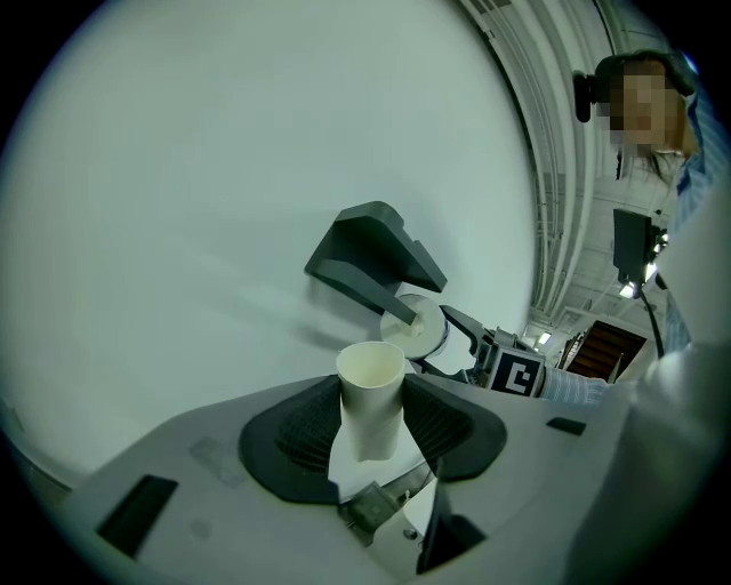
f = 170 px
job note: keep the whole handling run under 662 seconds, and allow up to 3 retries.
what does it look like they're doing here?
it looks like two grippers are being used to handle pale round objects near a dark grey stand on a white surface.
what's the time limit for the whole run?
the whole run has to stay under 662 seconds.
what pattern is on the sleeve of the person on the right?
striped
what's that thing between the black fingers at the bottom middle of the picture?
it's a white, hollow cup-like cylinder with an open top.
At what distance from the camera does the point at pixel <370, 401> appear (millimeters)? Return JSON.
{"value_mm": 95}
